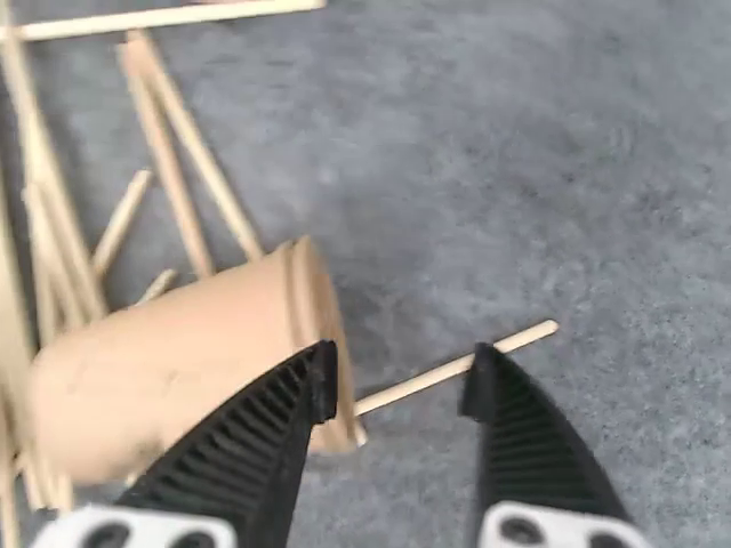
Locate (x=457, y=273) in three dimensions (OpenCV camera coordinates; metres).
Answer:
(0.035, -0.001, 0.222)

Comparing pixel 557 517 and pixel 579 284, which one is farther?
pixel 579 284

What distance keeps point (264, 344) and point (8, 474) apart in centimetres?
14.9

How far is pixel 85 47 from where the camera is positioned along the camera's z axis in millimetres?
203

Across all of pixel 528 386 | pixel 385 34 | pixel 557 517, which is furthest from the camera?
pixel 385 34

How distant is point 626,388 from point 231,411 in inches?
7.70

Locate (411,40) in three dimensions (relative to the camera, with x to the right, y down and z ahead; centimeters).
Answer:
(1.4, -9.5, 21.0)

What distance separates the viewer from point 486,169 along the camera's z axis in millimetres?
218

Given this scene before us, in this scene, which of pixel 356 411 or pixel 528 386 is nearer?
pixel 528 386

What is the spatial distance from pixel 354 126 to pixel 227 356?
0.356 ft

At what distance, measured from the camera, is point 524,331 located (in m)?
0.224

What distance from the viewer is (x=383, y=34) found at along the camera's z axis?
0.686 feet

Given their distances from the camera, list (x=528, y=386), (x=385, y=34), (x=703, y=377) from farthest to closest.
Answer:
1. (x=703, y=377)
2. (x=385, y=34)
3. (x=528, y=386)

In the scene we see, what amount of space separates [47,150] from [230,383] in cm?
12.8

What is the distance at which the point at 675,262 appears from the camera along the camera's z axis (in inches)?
8.94

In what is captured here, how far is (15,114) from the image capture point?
0.204 meters

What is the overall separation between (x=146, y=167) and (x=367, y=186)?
90 mm

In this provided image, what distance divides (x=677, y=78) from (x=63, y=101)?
252 mm

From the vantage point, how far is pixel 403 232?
0.219 meters

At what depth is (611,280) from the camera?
226 millimetres

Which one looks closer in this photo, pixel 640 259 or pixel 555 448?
pixel 555 448

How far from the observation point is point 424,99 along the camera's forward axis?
0.213 meters

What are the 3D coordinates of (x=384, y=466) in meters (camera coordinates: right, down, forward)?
(0.003, 0.086, 0.232)
